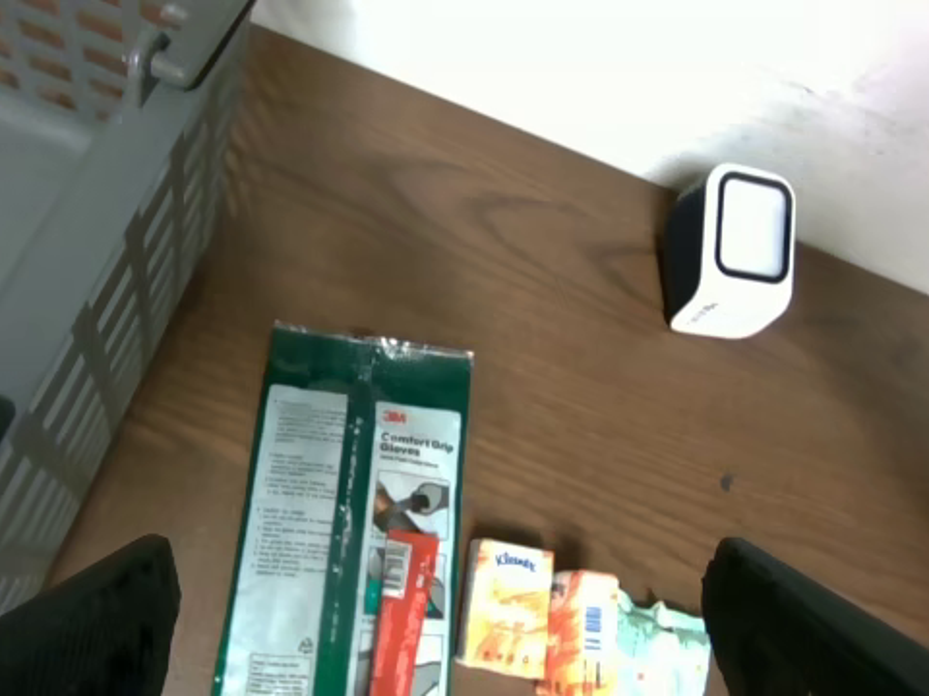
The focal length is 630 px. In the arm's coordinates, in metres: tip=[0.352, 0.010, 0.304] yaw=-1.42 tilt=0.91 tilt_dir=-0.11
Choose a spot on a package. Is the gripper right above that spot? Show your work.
Package: pixel (364, 399)
Spot straight below the gripper: (268, 605)
Error right in the picture ≈ 0.049 m
Error up in the picture ≈ 0.130 m
Picture right, in the arm's axes = (cos(yaw), sin(yaw)) = (cos(-1.42), sin(-1.42)) = (0.150, -0.989)
Picture up, in the arm's axes = (-sin(yaw), cos(yaw)) = (0.989, 0.150)
Move = error right * picture right + error up * picture up = 0.049 * (0.150, -0.989) + 0.130 * (0.989, 0.150) = (0.136, -0.029) m
Target = tip + move = (0.352, 0.010) + (0.136, -0.029) = (0.488, -0.019) m
Length of the move = sqrt(0.136^2 + (-0.029)^2) = 0.139 m
Lined up (within 0.02 m)? 0.139 >= 0.02, so no
